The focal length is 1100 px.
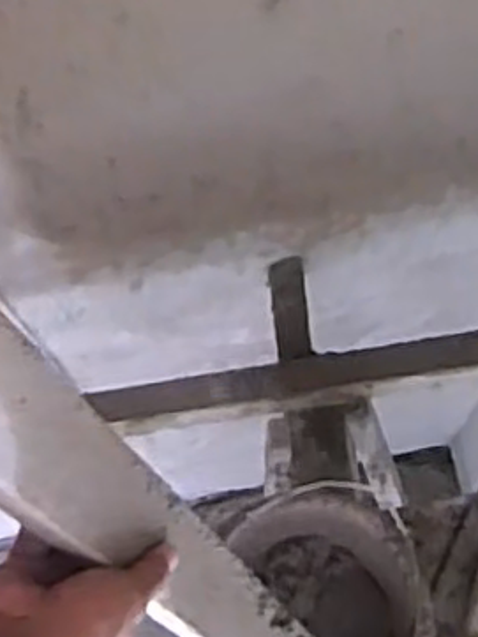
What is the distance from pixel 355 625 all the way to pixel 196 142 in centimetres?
53.8

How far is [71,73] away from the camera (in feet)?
3.022

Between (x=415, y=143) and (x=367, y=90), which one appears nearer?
(x=367, y=90)

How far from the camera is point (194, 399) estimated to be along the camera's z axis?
1372mm

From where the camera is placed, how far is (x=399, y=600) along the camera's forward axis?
1.157 metres

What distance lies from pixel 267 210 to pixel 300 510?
1.189 ft

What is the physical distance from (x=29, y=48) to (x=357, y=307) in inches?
38.44

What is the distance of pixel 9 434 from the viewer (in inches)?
19.27

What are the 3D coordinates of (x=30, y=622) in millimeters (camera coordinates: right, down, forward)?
(-101, 149, 558)

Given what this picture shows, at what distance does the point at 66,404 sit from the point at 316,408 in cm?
89.5

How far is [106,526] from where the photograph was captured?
1.938 ft

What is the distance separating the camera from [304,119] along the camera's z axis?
1.059 m

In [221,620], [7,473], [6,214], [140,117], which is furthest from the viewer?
[6,214]

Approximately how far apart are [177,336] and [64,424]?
3.745 feet

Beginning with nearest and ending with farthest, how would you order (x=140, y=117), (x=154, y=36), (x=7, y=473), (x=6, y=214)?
(x=7, y=473) < (x=154, y=36) < (x=140, y=117) < (x=6, y=214)

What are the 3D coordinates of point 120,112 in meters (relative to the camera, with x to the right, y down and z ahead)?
(-0.104, -0.185, 1.003)

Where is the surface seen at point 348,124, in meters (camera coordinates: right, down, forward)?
(0.109, -0.192, 1.086)

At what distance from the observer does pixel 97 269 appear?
1370 millimetres

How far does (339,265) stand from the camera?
5.052 feet

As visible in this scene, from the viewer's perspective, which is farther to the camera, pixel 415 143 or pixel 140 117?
pixel 415 143

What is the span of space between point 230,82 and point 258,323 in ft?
2.594

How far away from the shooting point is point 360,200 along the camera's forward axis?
1314mm
